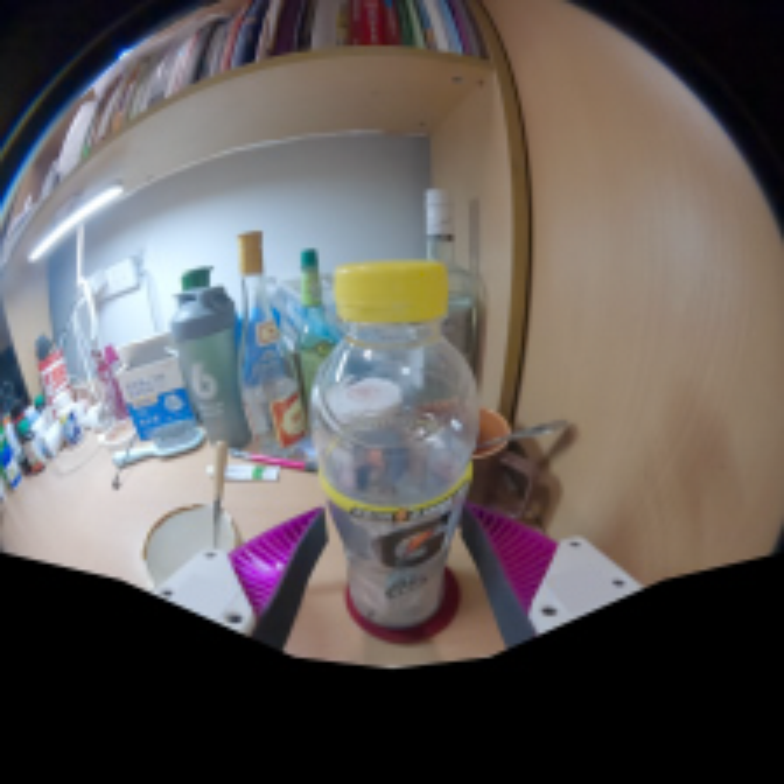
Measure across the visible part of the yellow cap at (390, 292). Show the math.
True size ≈ 1.7 cm
Endpoints: (390, 264), (390, 320)
Size in pixels = 320 − 264 = 56 px
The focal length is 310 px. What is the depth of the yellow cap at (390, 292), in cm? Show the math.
Distance from the camera = focal length × true size ÷ size in pixels = 310 × 1.7 ÷ 56 = 9.4 cm
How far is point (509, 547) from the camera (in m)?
0.100
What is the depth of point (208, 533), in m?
0.192
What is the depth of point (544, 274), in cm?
23.2
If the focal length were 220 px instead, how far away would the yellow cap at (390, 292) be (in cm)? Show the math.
Distance from the camera = focal length × true size ÷ size in pixels = 220 × 1.7 ÷ 56 = 6.7 cm
